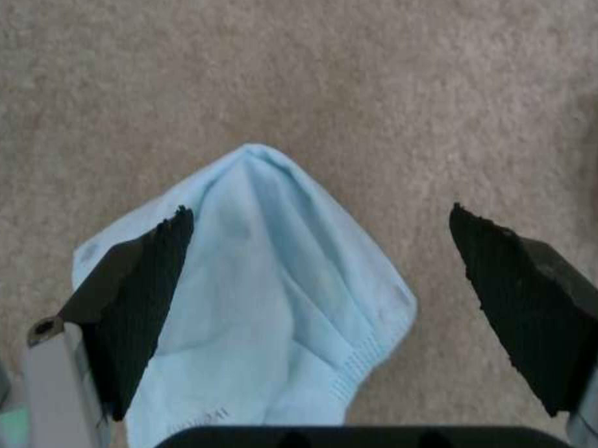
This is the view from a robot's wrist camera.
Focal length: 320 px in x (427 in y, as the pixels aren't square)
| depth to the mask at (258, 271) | 14.0 cm |
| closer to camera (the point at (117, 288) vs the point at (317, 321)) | the point at (117, 288) |
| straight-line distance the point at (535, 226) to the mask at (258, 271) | 14.9 cm |
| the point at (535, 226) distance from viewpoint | 16.9 cm |
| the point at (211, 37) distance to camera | 17.5 cm |
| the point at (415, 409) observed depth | 15.9 cm |
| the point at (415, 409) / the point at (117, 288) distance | 14.3 cm |
